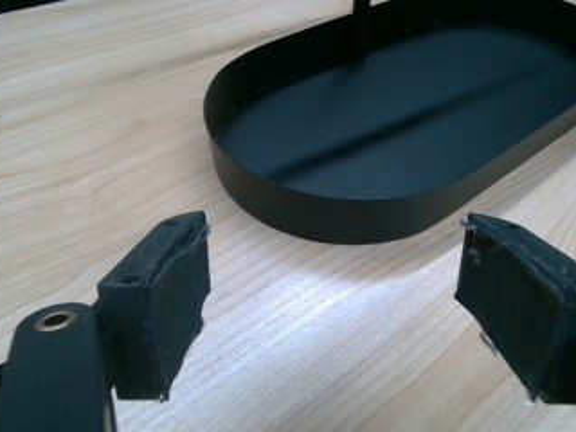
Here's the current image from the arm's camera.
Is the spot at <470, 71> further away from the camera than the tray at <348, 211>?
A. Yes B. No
A

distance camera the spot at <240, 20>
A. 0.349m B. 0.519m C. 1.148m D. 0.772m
A

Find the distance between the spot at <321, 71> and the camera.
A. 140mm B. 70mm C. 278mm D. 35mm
C

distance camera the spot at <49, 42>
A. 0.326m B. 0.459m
A

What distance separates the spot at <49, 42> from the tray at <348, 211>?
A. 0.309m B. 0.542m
A

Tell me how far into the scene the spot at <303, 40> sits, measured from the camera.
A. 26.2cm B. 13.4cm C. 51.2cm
A

